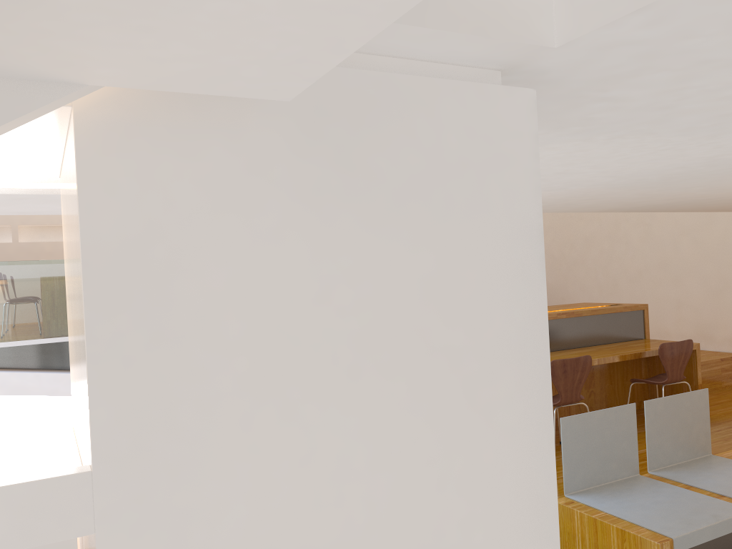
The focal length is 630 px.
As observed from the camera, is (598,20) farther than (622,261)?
No

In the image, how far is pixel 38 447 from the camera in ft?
2.31

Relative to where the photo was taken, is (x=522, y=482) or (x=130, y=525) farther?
(x=522, y=482)

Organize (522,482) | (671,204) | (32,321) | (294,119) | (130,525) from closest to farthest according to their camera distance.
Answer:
(130,525) < (294,119) < (522,482) < (671,204) < (32,321)

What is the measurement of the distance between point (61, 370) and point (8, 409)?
3872 mm

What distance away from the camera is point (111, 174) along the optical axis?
50 cm

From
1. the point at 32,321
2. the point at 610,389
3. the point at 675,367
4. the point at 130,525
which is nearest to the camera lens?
the point at 130,525

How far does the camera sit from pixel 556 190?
1.94 metres

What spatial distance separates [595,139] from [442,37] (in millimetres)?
654

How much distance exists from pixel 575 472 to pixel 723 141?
1851 millimetres

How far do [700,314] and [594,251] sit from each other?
5.26ft

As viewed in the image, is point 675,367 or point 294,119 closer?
point 294,119

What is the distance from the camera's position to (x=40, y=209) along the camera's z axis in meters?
1.74

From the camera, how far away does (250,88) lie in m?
0.48

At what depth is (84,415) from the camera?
1.78ft

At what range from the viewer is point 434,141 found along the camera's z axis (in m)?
0.64

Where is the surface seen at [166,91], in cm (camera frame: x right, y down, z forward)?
(-16, -15, 52)

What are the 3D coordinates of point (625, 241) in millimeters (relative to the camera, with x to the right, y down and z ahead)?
(3134, -392, 7646)

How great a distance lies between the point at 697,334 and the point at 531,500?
7.07m

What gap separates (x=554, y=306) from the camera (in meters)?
6.10

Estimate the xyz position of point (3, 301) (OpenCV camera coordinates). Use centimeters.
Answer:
(-344, 25, 601)

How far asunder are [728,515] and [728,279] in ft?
15.9

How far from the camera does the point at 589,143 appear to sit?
3.91 feet
